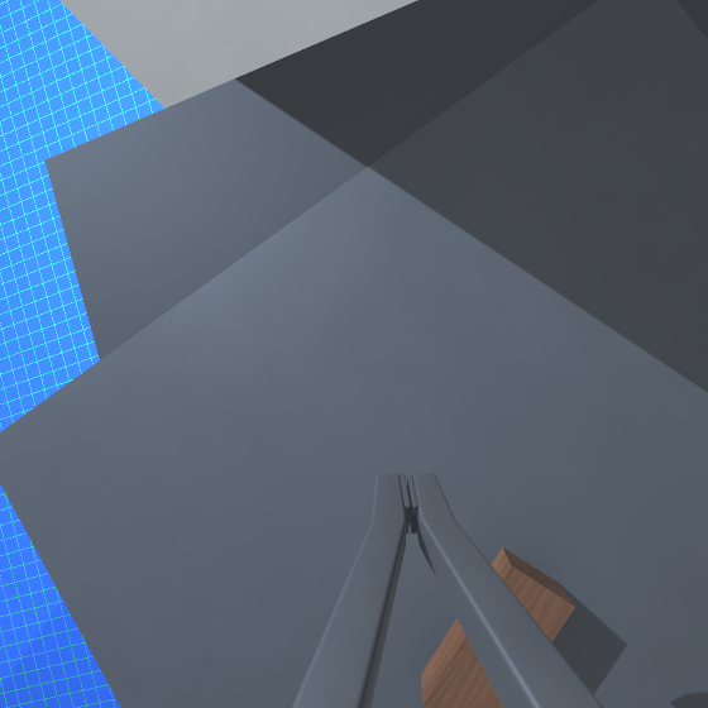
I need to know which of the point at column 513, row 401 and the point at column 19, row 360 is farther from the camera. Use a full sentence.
Of the point at column 513, row 401 and the point at column 19, row 360, the one sitting further away is the point at column 19, row 360.
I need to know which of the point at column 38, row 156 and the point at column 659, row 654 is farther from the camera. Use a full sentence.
Of the point at column 38, row 156 and the point at column 659, row 654, the one sitting further away is the point at column 38, row 156.
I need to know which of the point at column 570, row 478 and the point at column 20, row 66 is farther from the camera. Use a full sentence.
Of the point at column 570, row 478 and the point at column 20, row 66, the one sitting further away is the point at column 20, row 66.
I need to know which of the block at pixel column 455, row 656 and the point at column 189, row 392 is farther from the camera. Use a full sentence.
Of the block at pixel column 455, row 656 and the point at column 189, row 392, the one sitting further away is the point at column 189, row 392.
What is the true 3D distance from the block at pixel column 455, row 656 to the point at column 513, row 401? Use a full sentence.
The distance from the block at pixel column 455, row 656 to the point at column 513, row 401 is 4.8 in.
